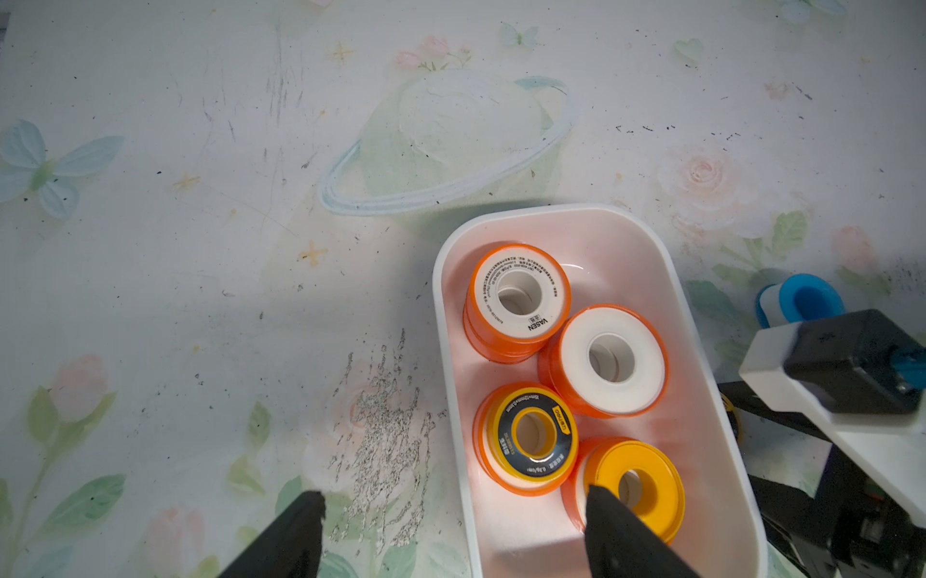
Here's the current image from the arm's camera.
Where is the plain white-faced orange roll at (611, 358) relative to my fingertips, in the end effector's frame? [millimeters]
119 mm to the right / 54 mm down / 138 mm forward
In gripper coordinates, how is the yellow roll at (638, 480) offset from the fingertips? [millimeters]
126 mm to the right / 110 mm down / 84 mm forward
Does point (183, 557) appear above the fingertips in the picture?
no
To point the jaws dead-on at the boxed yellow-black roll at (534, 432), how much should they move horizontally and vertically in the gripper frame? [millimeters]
55 mm to the right / 82 mm down
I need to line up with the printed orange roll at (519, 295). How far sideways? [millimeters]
50 mm to the right
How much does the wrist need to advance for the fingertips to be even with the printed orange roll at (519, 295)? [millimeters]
160 mm
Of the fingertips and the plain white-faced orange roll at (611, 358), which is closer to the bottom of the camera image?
the fingertips
